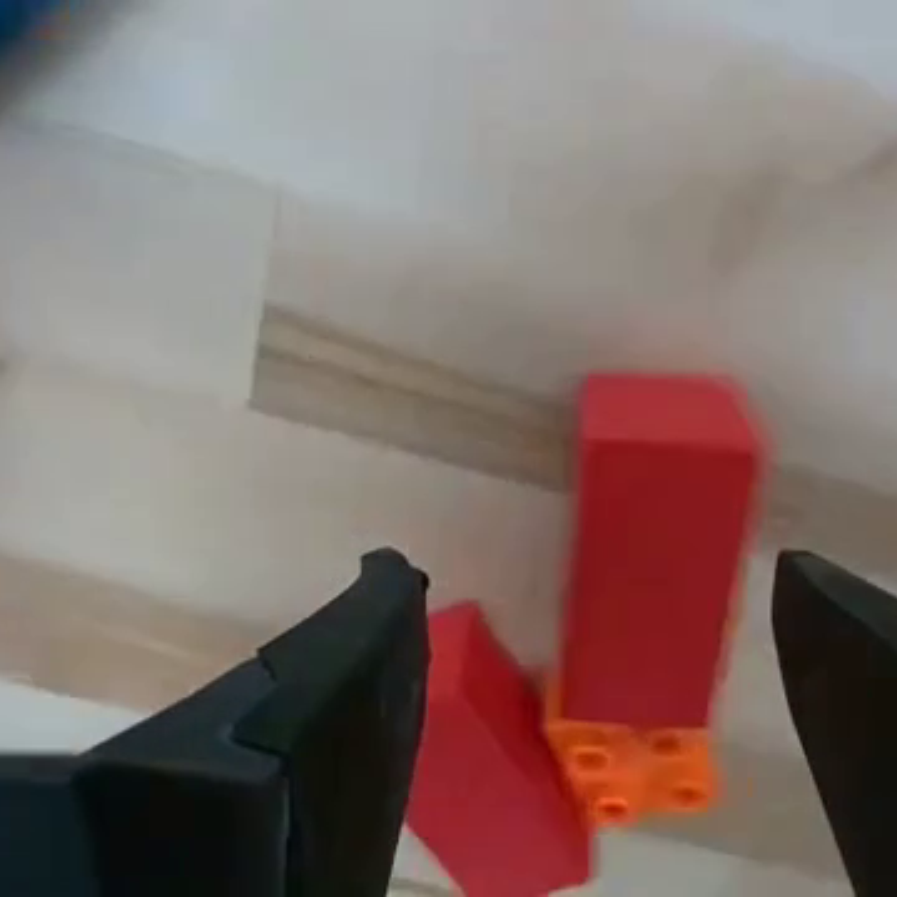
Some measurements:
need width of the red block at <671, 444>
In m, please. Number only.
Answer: 0.028
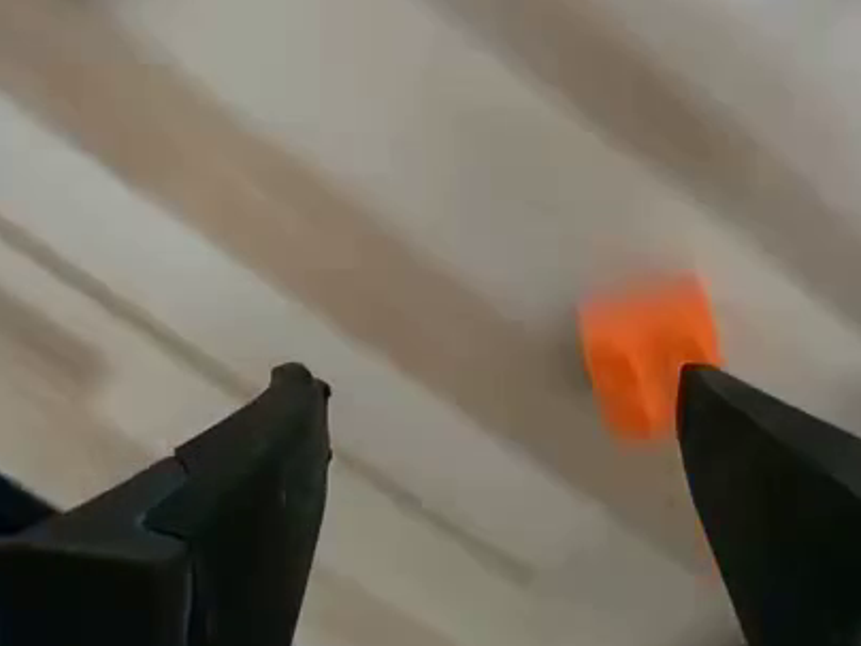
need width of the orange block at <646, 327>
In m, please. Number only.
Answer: 0.034
